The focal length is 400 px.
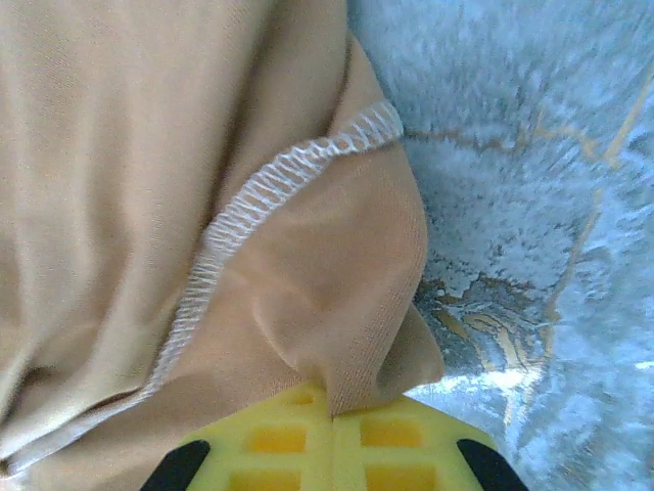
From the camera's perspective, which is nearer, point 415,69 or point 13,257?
point 415,69

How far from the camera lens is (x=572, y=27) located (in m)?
0.07

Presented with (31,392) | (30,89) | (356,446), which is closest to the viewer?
(356,446)

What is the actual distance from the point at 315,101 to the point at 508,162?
0.04m

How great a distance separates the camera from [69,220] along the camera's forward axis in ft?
0.38

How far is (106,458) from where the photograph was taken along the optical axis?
0.13 m

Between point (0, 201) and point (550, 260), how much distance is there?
156 mm

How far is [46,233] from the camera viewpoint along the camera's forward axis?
0.391ft

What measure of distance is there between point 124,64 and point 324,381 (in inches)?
3.53

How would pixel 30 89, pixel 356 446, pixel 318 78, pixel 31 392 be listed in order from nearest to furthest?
pixel 356 446 < pixel 318 78 < pixel 30 89 < pixel 31 392

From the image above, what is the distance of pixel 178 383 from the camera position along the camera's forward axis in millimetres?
119

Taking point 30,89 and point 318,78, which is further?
point 30,89

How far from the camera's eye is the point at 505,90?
7.7 centimetres

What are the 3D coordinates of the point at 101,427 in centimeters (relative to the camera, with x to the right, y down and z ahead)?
(-7.5, 6.0, 13.1)

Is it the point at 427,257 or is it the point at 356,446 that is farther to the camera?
the point at 427,257

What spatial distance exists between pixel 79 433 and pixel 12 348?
0.04 meters

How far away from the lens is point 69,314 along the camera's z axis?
124 mm

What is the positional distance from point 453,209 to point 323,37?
0.149 ft

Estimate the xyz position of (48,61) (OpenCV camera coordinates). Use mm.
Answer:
(-74, -49, 105)

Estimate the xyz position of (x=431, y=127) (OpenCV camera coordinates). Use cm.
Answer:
(2.2, -2.5, 8.3)

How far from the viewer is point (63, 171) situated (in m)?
0.11

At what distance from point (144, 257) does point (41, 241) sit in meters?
0.04

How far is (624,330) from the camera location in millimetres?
84
